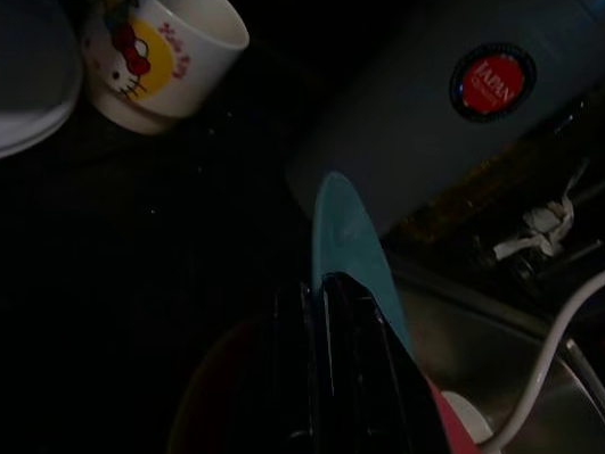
Tell me the distance between the camera and the blue plate at column 354, row 232. Measure in cm. Roughly is fine. Spell it out. Twenty-one centimetres
distance from camera to the surface at column 349, row 343? Measure in cm. Roughly is fine. Spell it out. Eight centimetres
Please tell me the depth of the surface at column 155, row 58 as seen from the camera. Measure in cm. Roughly is fine. Spell it out. Twenty-four centimetres
Which is nearest the camera out of the surface at column 503, row 57 and the surface at column 430, row 283? The surface at column 503, row 57
please estimate depth for the surface at column 172, row 60
Measure in cm. Roughly is fine. Spell it out. Twenty-four centimetres
